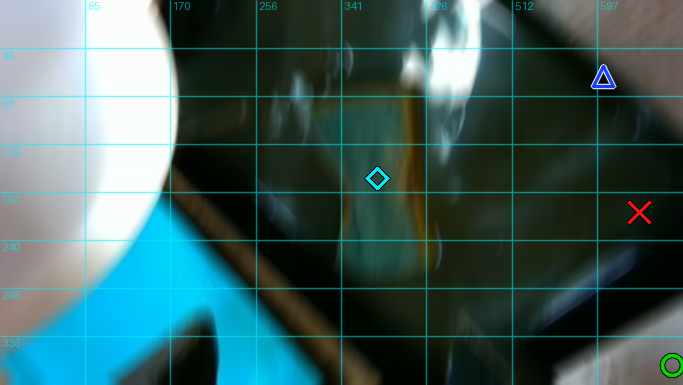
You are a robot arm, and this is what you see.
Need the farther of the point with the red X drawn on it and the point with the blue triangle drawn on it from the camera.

the point with the red X drawn on it

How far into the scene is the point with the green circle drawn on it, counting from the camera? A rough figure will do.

approx. 9 inches

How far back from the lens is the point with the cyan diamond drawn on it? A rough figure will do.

approx. 9 inches

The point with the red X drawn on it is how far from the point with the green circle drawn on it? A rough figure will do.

approx. 3 inches

